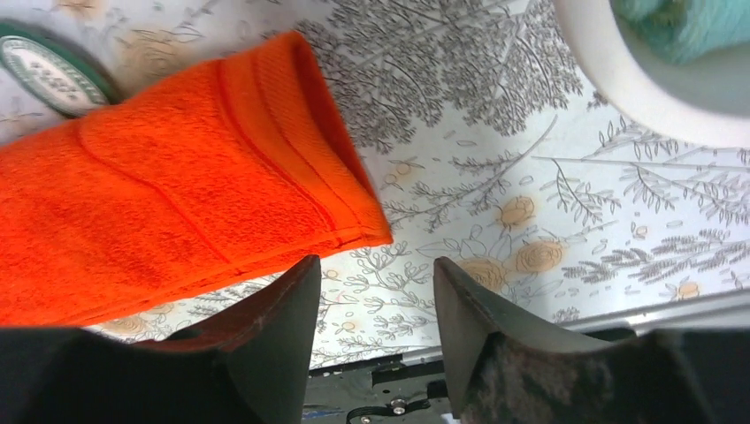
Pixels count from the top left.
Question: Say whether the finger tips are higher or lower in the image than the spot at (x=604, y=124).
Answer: Lower.

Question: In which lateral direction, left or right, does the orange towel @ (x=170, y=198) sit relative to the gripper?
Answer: Left.

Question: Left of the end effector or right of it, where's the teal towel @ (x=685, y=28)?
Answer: Right.

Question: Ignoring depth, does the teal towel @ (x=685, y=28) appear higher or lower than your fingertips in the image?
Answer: Higher.

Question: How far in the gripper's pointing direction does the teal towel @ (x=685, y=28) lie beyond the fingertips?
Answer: 0.5 inches.

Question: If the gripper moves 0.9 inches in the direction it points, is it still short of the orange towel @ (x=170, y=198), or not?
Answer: Yes.

